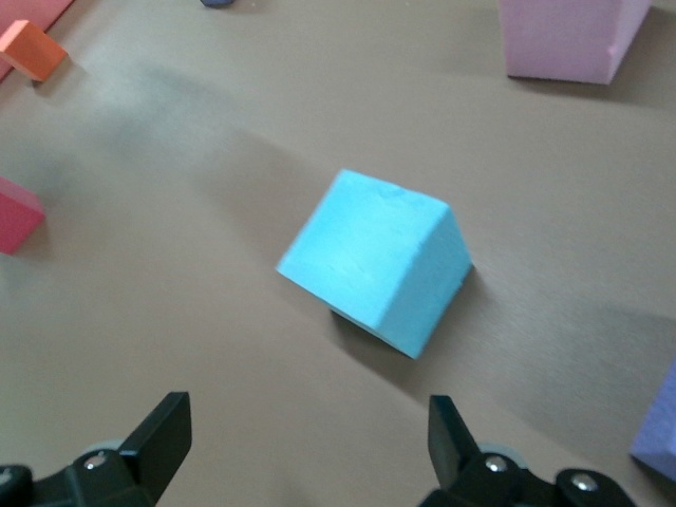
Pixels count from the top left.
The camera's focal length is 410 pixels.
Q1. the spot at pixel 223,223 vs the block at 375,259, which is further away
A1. spot at pixel 223,223

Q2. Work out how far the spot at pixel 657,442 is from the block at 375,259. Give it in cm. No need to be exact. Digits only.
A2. 12

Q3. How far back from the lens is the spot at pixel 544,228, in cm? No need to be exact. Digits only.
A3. 21

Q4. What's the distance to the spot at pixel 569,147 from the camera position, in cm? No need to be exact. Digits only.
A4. 22

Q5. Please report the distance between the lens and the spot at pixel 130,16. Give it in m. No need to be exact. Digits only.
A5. 0.61

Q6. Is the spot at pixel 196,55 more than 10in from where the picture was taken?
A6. Yes.

